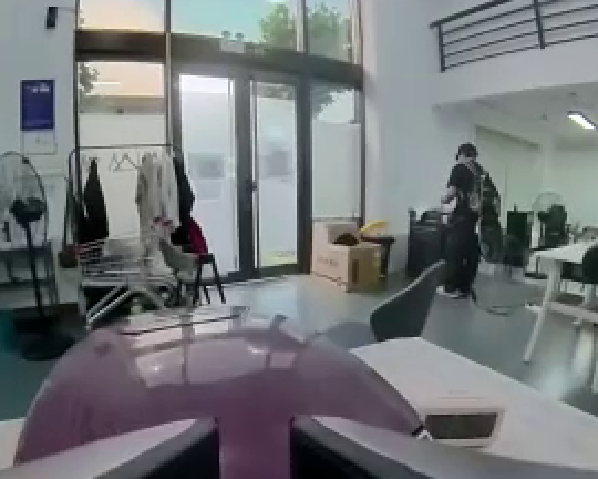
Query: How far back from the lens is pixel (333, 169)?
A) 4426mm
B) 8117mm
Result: A)
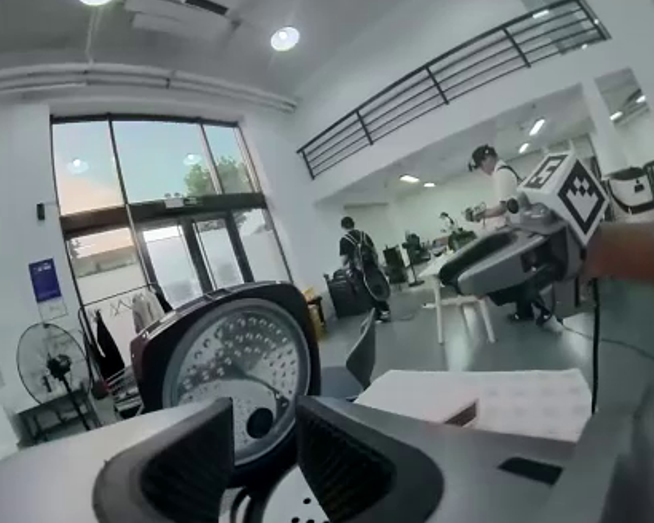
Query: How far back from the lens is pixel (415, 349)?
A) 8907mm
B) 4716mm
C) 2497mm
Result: C)
